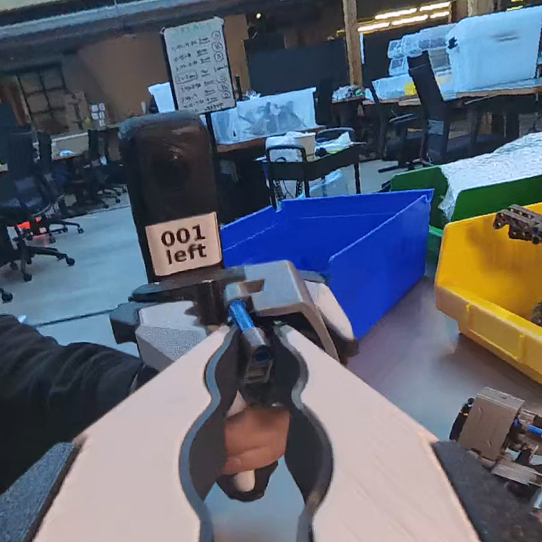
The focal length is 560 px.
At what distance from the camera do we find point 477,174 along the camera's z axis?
78.1cm

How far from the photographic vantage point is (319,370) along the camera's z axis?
113mm

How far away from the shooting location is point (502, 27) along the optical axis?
4.106 meters

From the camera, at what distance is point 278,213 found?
0.785 m

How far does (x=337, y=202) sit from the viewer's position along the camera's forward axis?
0.765 meters

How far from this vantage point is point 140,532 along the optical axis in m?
0.072

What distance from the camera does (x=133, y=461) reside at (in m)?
0.086
